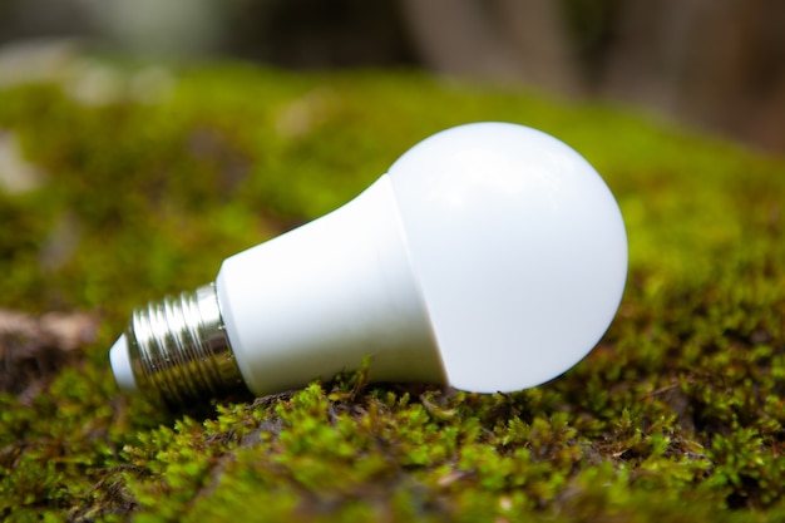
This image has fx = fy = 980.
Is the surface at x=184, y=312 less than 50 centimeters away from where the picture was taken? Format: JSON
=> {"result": true}
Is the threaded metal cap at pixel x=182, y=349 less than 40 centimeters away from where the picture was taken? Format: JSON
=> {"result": true}
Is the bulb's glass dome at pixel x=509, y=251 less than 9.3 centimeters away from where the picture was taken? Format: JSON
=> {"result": false}
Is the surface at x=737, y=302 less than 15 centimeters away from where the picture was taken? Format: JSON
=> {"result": false}
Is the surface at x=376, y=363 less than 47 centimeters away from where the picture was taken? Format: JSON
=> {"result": true}
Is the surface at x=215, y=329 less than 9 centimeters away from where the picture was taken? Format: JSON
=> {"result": false}
